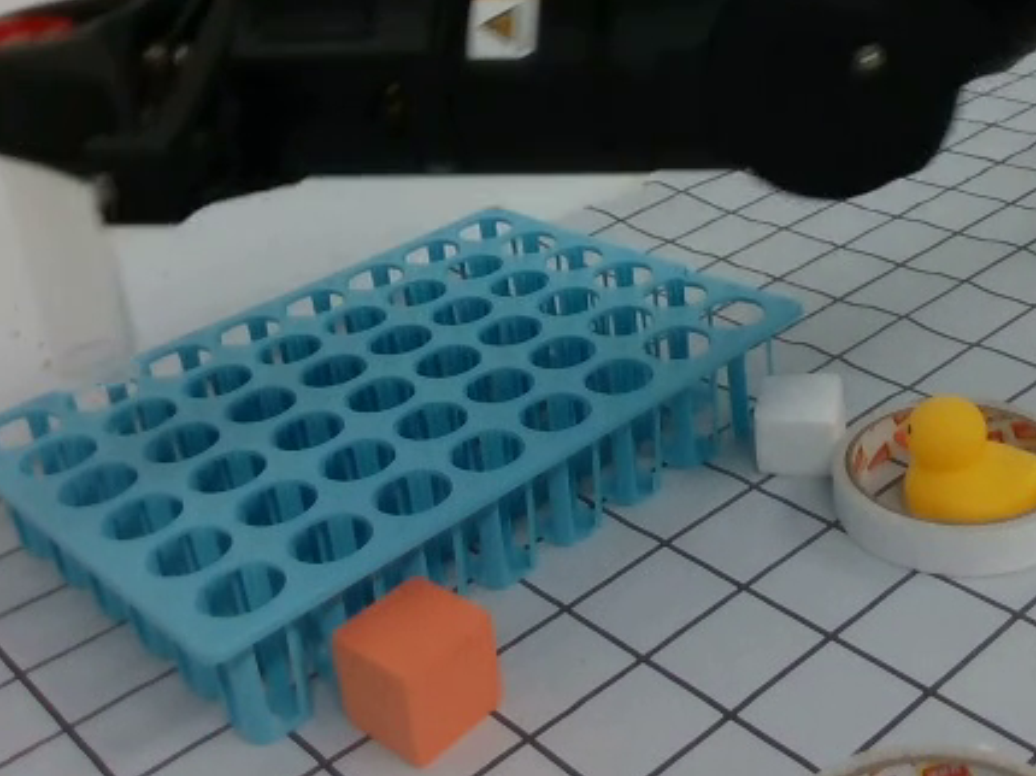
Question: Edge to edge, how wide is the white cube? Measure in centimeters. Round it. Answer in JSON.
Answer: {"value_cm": 3}

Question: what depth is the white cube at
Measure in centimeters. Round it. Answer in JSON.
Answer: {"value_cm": 56}

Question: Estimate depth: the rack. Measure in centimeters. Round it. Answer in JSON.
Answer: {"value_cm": 53}

